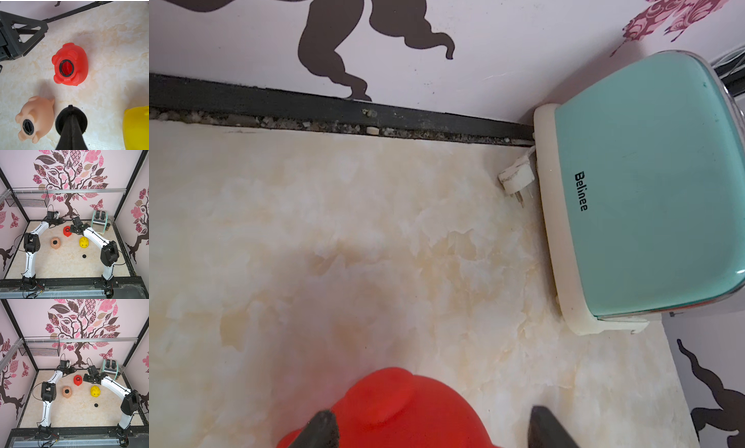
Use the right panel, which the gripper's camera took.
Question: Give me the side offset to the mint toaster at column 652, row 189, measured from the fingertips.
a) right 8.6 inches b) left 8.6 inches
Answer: a

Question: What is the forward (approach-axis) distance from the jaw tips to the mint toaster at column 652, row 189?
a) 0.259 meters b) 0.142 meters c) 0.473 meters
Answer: a

